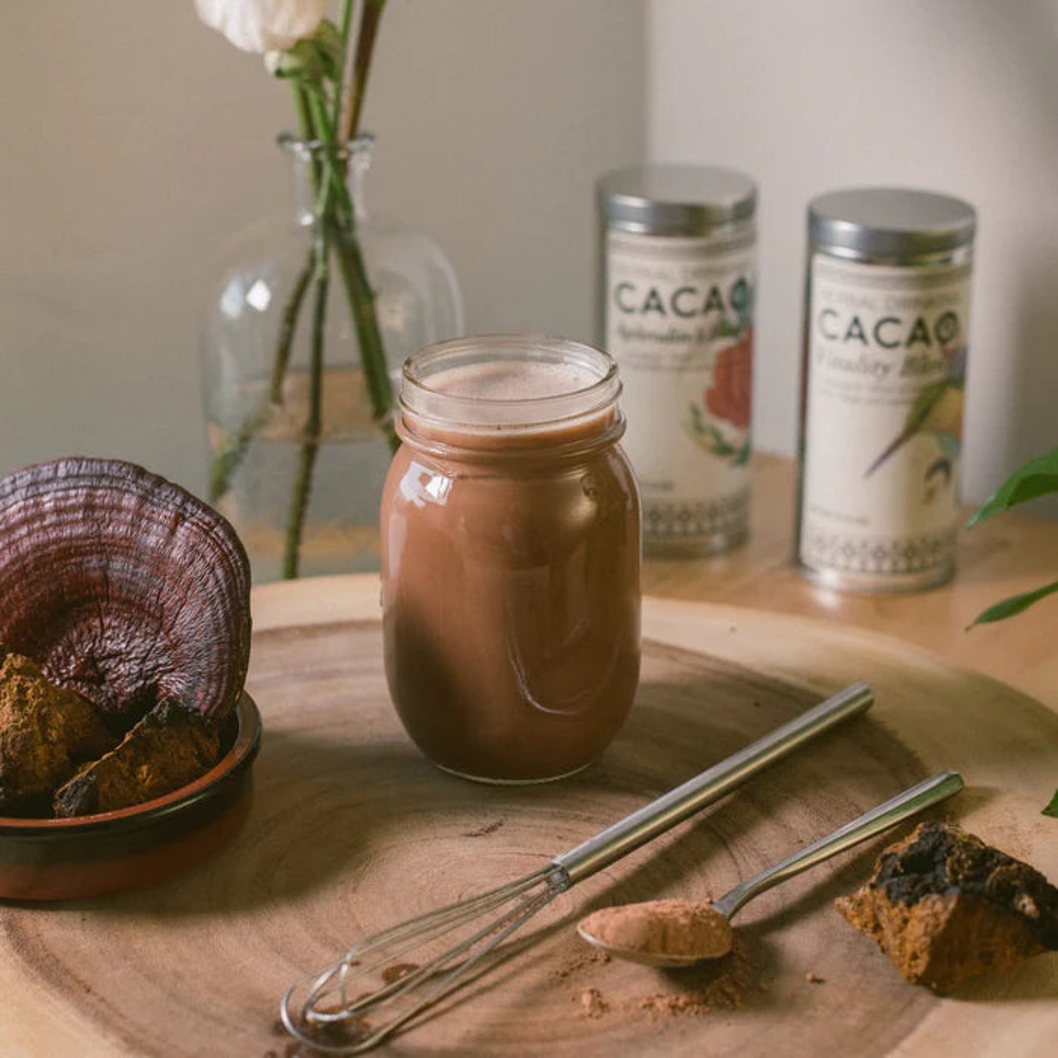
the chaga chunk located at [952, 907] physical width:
5.9 cm.
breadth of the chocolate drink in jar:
7.6 cm.
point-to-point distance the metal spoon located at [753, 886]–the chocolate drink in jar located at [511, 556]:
11.9 cm.
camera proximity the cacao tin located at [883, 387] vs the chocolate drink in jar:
The chocolate drink in jar.
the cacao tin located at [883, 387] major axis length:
15.0 cm.
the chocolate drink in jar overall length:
13.3 cm.
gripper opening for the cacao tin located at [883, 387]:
6.0 cm.
